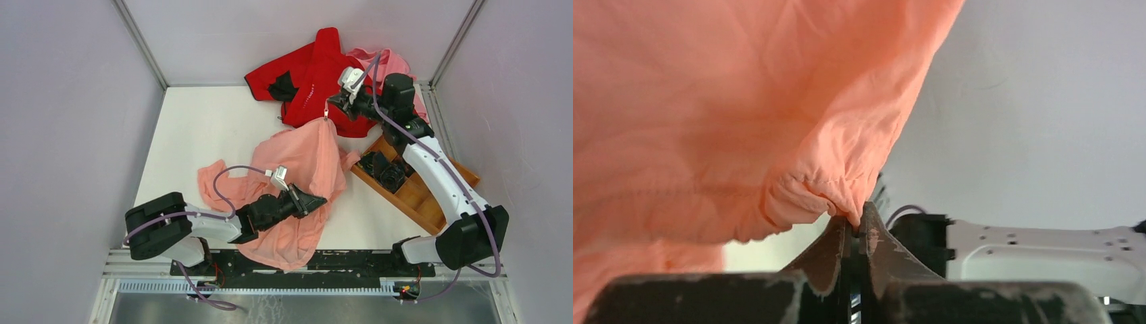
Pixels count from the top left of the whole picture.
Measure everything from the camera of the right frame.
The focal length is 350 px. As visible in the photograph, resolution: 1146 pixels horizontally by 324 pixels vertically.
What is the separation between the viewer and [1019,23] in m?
0.57

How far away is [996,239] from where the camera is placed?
1.180 feet

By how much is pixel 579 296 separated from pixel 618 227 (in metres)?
0.03

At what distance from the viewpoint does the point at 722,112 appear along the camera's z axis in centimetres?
18.5

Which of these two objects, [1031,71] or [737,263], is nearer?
[737,263]

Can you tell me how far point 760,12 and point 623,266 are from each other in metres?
0.15

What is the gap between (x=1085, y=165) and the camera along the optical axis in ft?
1.97

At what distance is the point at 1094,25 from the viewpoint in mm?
542

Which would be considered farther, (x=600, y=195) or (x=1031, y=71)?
(x=1031, y=71)

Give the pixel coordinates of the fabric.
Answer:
[717,93]

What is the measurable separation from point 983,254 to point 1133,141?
418mm

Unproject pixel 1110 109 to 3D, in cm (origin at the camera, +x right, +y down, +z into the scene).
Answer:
(41.8, -8.8, 56.6)

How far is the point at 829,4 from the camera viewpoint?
0.600ft

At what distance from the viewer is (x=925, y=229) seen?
14.99 inches

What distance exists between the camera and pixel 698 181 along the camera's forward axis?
181 millimetres

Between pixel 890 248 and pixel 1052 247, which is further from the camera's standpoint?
pixel 1052 247

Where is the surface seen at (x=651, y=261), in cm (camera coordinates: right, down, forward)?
(-11.1, 5.3, 18.2)

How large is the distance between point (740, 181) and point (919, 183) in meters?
0.56
